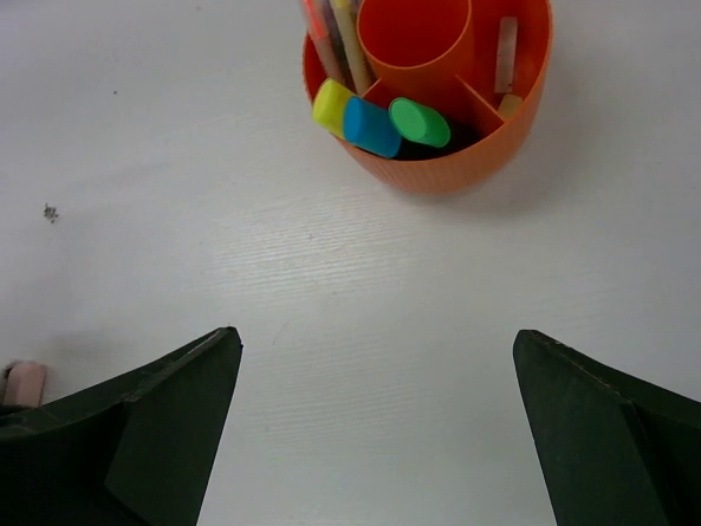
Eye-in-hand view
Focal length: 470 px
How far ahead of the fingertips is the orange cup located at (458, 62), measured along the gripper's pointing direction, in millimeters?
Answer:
Around 173 millimeters.
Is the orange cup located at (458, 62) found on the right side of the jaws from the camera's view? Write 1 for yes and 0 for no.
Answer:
1
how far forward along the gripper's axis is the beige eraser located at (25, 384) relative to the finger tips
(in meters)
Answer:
Around 0.108 meters.
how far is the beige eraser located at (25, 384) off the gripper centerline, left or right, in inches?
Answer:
Left by 12.2 inches.
